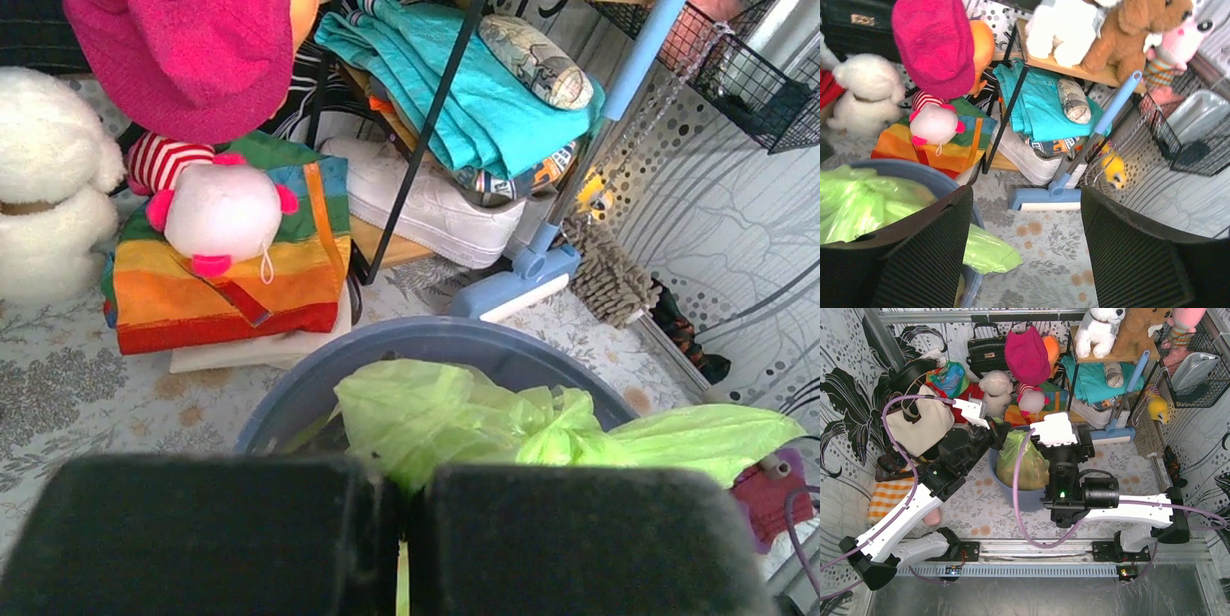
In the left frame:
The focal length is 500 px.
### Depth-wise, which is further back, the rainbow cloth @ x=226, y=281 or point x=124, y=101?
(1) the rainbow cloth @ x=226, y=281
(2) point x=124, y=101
1

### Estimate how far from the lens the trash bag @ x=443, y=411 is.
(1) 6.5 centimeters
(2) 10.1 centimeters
2

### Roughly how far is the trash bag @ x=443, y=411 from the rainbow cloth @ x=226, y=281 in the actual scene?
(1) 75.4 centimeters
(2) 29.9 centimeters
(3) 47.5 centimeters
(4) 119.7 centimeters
3

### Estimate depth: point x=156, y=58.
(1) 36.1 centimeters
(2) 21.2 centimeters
1

